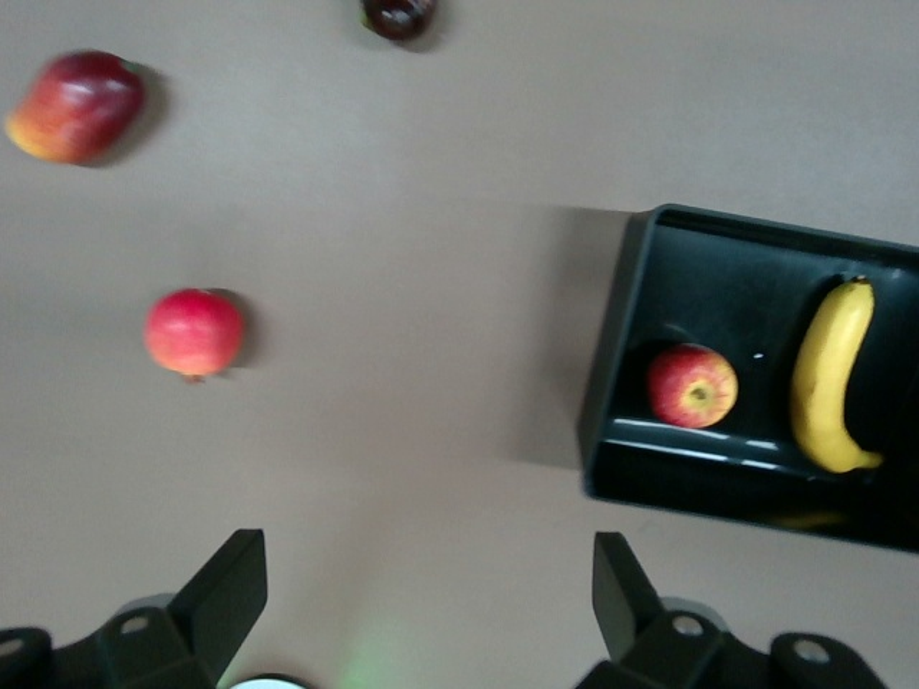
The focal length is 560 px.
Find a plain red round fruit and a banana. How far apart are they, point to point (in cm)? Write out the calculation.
Plain red round fruit: pixel (193, 333), depth ≈ 47.6 cm
Banana: pixel (834, 338), depth ≈ 47.8 cm
Offset in the image plane ≈ 55.4 cm
Depth offset = 47.8 − 47.6 = 0.2 cm
Total distance = √(offset in the image plane² + depth offset²) = √(55.4² + 0.2²) = 55.4 cm
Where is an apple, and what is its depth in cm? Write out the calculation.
Position in the image: (691, 379)
Edge pixels: (648, 385), (737, 385)
Apparent size = 737 − 648 = 89 px
True size ≈ 7.2 cm
Depth = focal length × true size ÷ apparent size = 560 × 7.2 ÷ 89 = 45.3 cm
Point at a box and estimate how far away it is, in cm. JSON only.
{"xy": [735, 286], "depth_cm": 50.7}
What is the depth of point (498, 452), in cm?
56.4
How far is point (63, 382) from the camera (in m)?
0.567
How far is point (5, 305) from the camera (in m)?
0.546
